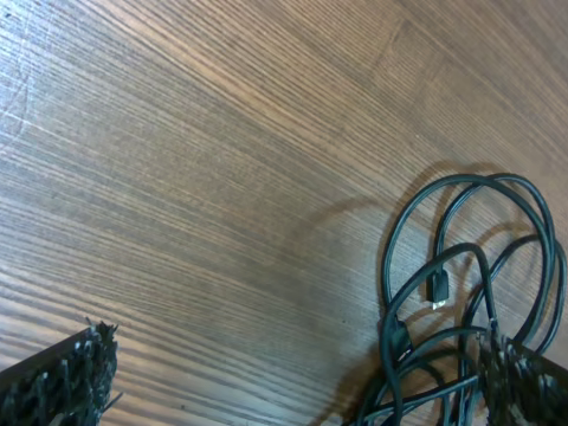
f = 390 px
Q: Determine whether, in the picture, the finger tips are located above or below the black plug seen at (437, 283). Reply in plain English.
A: The finger tips appear below the black plug seen at (437, 283) in the picture.
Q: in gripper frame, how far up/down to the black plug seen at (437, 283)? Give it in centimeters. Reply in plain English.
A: The up/down offset of the black plug seen at (437, 283) from the tool axis, in the tool frame, is 9.2 centimeters down.
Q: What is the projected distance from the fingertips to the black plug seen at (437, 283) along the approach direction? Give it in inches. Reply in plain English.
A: The forward distance from the fingertips along the gripper's pointing direction to the black plug seen at (437, 283) is 6.0 inches.
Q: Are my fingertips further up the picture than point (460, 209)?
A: No.
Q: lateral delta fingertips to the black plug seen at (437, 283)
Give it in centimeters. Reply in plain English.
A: With respect to the gripper tips, the lateral displacement of the black plug seen at (437, 283) is 9.6 centimeters right.
